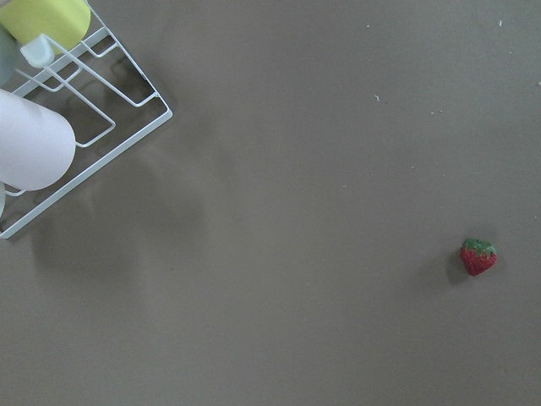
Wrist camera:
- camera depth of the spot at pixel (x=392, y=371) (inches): 15
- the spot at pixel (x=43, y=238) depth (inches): 16
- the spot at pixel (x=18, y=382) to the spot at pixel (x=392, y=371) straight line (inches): 15
